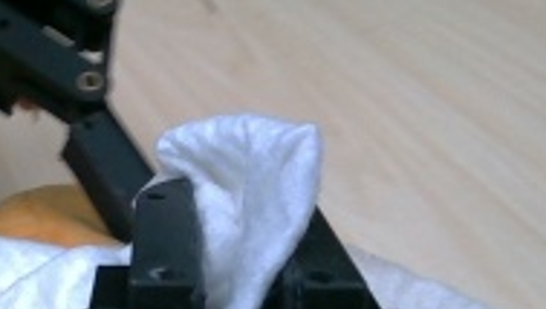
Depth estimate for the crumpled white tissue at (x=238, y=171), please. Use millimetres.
About 94 millimetres from the camera.
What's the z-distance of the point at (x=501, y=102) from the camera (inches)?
Its depth is about 13 inches.
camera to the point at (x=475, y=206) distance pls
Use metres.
It's roughly 0.28 metres from the lens.
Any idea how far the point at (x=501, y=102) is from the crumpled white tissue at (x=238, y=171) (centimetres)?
Roughly 27 centimetres.
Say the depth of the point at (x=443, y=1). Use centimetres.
41 centimetres.
